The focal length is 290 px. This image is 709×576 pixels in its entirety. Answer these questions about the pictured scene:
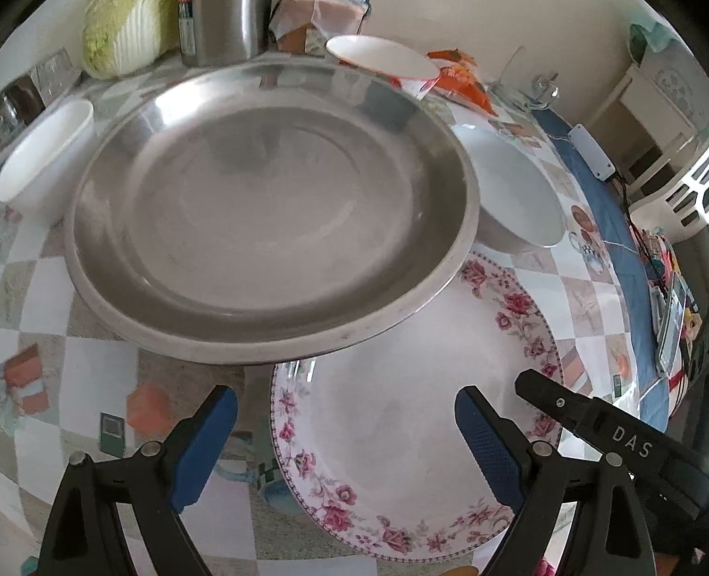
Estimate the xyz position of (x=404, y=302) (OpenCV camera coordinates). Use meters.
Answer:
(0.018, 0.005, 0.105)

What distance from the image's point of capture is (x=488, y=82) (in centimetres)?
38.1

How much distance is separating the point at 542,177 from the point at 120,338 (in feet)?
1.095

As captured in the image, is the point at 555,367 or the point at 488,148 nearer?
the point at 555,367

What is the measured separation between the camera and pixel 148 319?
89mm

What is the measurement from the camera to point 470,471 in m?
0.139

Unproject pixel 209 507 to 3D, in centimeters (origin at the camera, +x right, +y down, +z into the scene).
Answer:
(-7.6, 11.5, 10.6)

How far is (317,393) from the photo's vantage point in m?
0.138

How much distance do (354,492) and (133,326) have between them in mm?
127

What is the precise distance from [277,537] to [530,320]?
0.670 feet

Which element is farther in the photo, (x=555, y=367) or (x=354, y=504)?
(x=555, y=367)

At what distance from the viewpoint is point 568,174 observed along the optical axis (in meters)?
0.329

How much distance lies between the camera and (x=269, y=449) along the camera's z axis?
5.03 inches

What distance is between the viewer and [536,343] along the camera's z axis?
0.168 meters

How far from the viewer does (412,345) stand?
16.4cm

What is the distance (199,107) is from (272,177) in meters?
0.092

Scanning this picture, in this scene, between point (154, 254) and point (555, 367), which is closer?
point (154, 254)

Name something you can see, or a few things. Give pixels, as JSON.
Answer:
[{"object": "pale green napa cabbage", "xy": [127, 26]}]
